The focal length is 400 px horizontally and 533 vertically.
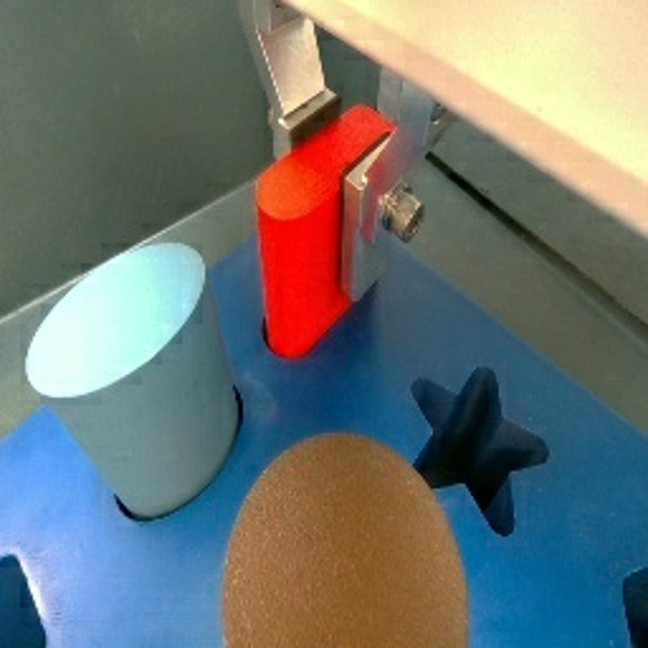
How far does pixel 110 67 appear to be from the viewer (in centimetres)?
20.8

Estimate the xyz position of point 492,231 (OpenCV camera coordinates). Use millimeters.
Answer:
(116, -46, 259)

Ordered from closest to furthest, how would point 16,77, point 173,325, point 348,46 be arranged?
point 173,325 → point 16,77 → point 348,46

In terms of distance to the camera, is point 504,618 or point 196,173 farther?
point 196,173

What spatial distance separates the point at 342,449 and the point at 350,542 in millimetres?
13

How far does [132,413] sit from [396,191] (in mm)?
85

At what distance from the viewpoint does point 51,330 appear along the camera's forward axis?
93 mm

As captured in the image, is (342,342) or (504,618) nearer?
(504,618)

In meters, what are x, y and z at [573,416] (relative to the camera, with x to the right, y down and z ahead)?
(0.090, 0.024, 0.137)

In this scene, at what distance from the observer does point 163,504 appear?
12.0 centimetres

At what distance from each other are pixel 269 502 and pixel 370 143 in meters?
0.093

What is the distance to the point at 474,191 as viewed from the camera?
0.269 m

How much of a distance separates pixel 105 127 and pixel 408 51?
0.658 feet

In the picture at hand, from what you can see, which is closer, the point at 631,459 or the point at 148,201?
the point at 631,459

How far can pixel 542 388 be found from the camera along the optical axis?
142mm

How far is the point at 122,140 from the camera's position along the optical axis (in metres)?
0.224

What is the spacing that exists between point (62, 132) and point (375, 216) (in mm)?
182

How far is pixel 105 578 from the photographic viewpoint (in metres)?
0.112

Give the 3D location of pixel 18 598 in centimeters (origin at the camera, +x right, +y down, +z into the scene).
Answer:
(-8.4, 5.8, 11.0)

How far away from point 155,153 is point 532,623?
0.245 meters

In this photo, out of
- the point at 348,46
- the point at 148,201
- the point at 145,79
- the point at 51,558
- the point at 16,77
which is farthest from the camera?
the point at 348,46

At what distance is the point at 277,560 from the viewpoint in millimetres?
67

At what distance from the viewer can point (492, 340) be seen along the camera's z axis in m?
0.153
